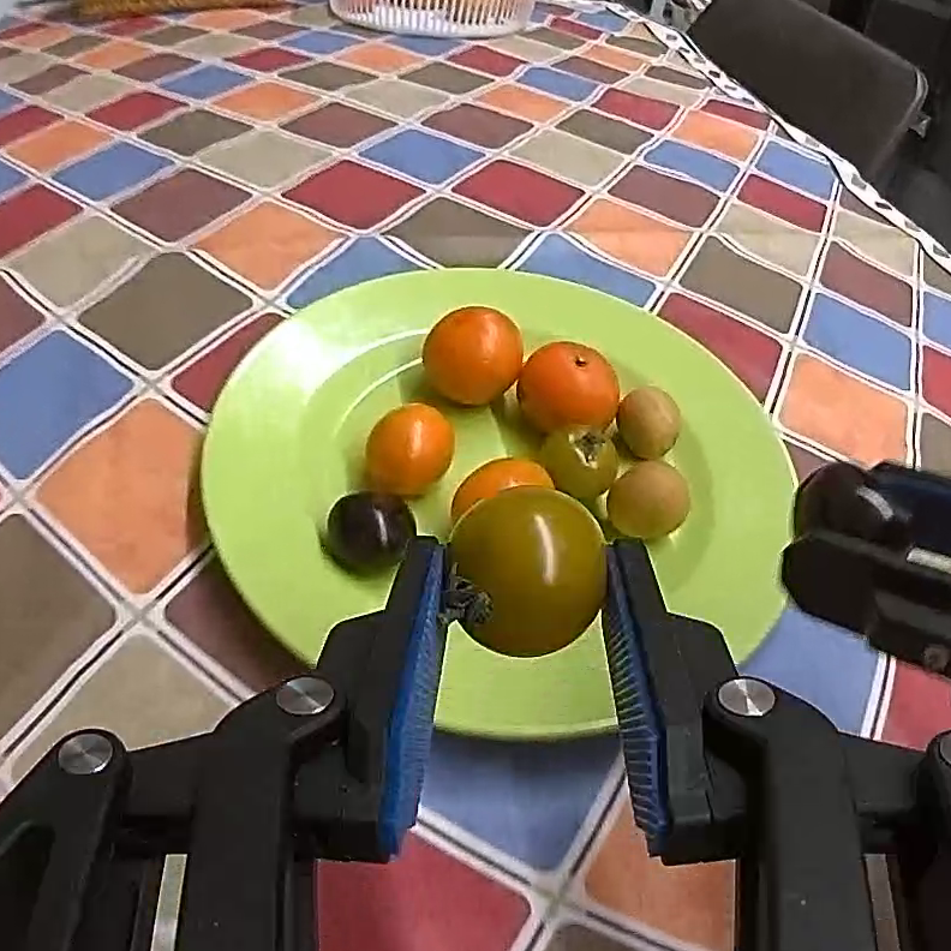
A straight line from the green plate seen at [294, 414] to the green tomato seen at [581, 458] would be 10.7 cm long.
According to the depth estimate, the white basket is 71.0 cm from the camera.
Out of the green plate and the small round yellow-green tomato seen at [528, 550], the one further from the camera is the green plate.
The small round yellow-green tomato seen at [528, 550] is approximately 2.2 cm in width.
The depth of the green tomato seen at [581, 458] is 25.8 cm.
